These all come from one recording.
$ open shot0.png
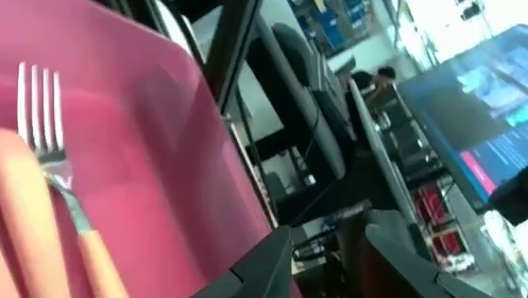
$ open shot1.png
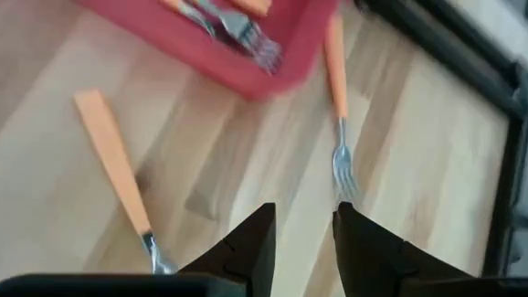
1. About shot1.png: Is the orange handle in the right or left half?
left
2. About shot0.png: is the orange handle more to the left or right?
left
